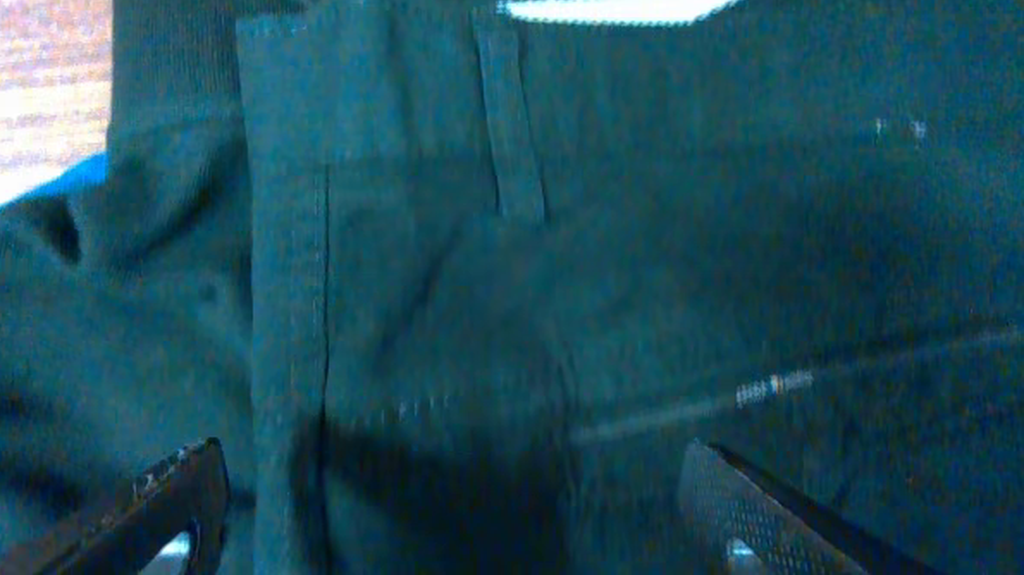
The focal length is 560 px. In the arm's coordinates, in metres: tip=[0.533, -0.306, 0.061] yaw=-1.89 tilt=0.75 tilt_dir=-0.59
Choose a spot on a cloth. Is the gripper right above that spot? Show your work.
Cloth: pixel (467, 248)
Going straight down, the gripper lands at: (437, 459)
Gap right in the picture ≈ 0.005 m
Gap up in the picture ≈ 0.047 m
Picture right, in the arm's axes = (cos(yaw), sin(yaw)) = (cos(-1.89), sin(-1.89)) = (-0.314, -0.949)
Picture up, in the arm's axes = (-sin(yaw), cos(yaw)) = (0.949, -0.314)
Move = gap right · picture right + gap up · picture up = 0.005 · (-0.314, -0.949) + 0.047 · (0.949, -0.314) = (0.043, -0.020) m
Target = tip + move = (0.533, -0.306) + (0.043, -0.020) = (0.576, -0.326) m
Length of the move = √(0.043² + (-0.020)²) = 0.047 m
Lined up (within 0.02 m)? 0.047 ≥ 0.02, so no
